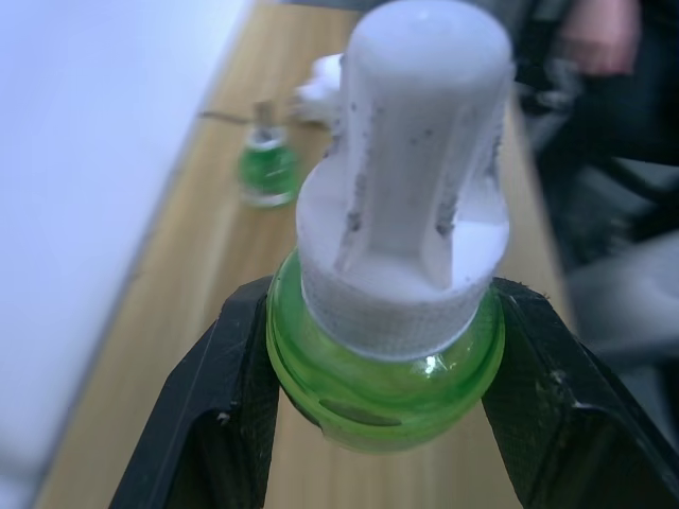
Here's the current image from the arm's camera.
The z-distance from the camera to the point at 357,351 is 0.06 metres.
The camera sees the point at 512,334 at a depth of 0.07 metres.
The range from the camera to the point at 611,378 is 0.06 metres.
